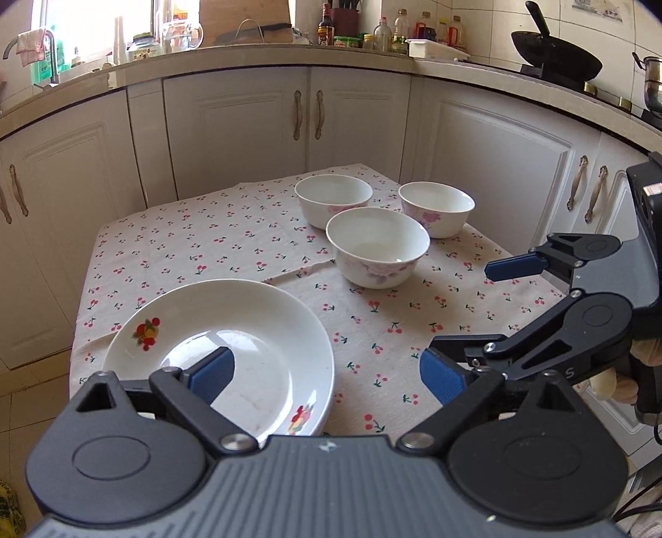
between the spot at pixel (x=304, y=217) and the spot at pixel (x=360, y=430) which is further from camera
the spot at pixel (x=304, y=217)
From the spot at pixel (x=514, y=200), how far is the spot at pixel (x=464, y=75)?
0.366 m
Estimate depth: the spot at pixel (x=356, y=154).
0.930 m
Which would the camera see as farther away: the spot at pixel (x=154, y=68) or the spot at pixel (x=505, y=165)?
the spot at pixel (x=505, y=165)
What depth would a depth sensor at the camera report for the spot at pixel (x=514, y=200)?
0.712 m
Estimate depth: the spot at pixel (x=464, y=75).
0.636 m
